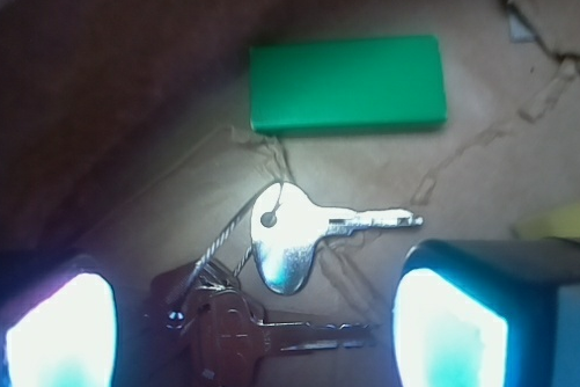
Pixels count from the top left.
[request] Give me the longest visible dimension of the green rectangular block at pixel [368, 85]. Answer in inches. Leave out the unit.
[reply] 2.3
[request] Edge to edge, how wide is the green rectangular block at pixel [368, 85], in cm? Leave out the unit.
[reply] 3.0
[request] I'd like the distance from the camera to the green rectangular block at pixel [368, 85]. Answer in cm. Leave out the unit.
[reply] 11.9
